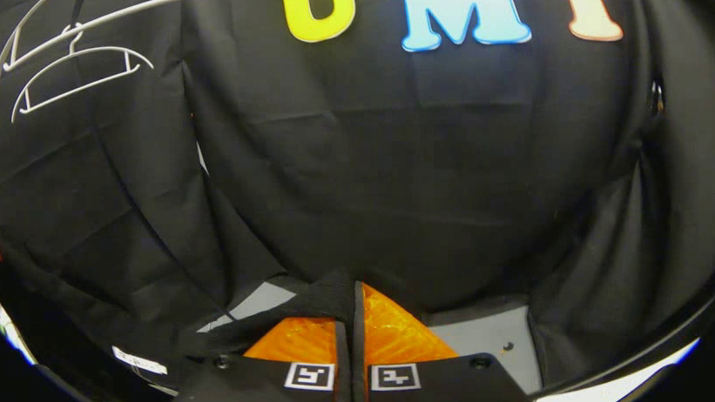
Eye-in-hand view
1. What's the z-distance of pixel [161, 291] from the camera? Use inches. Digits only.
35.2
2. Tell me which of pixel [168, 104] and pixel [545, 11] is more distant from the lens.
pixel [168, 104]
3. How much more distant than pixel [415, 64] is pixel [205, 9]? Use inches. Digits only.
3.7
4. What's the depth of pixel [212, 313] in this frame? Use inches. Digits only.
43.9
